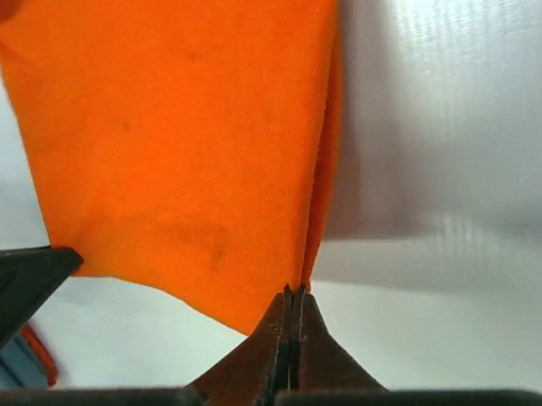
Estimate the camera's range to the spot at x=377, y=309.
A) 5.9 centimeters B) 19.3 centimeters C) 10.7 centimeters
B
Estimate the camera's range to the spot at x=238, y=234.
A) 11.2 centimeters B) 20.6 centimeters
B
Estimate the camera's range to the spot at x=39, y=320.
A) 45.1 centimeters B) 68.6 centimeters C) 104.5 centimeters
A
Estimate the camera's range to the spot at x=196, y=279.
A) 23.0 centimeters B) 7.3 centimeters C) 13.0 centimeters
A
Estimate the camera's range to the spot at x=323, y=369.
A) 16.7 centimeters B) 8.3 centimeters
B
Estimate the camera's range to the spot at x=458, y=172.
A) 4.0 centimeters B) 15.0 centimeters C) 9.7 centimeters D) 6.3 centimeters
B
